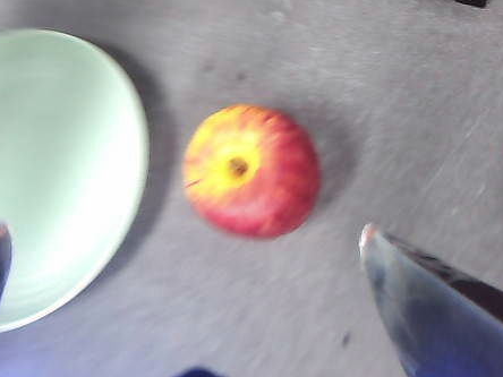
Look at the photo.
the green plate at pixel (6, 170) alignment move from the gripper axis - left by 12.9 centimeters, down by 7.8 centimeters
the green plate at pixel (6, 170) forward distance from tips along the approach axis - 21.4 centimeters
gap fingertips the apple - 12.0 centimeters
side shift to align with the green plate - left by 12.9 centimeters
